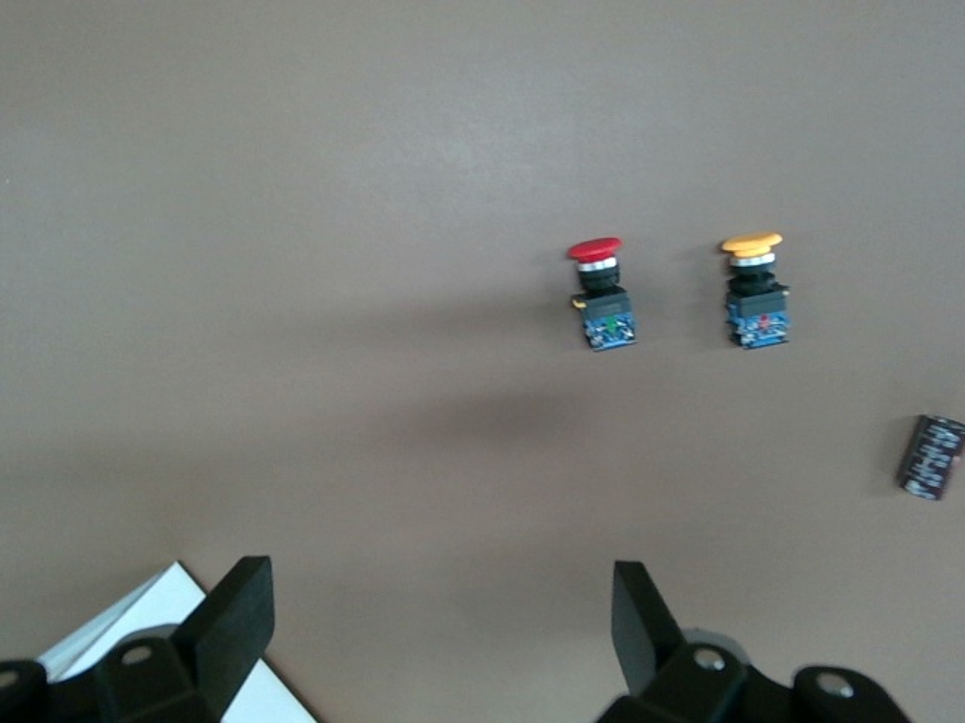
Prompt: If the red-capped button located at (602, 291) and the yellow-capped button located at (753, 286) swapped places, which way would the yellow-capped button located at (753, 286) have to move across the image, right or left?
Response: Left

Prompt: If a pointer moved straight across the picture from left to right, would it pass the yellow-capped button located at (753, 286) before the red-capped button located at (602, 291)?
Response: No

